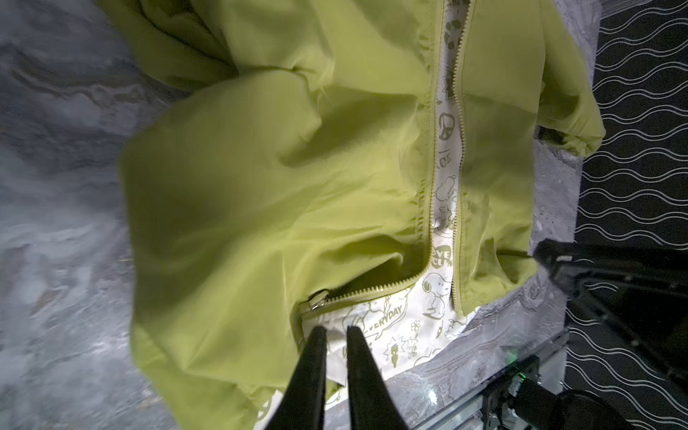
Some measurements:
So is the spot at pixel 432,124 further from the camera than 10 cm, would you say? Yep
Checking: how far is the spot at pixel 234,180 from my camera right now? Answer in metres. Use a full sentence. The camera is separated from the spot at pixel 234,180 by 0.125 m.
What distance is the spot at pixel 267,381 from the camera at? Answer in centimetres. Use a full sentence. From where the picture was taken, the spot at pixel 267,381 is about 15.3 cm away.
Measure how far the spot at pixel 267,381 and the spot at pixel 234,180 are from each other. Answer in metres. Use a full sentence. The distance separating the spot at pixel 267,381 and the spot at pixel 234,180 is roughly 0.121 m.
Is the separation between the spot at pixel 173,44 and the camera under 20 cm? Yep
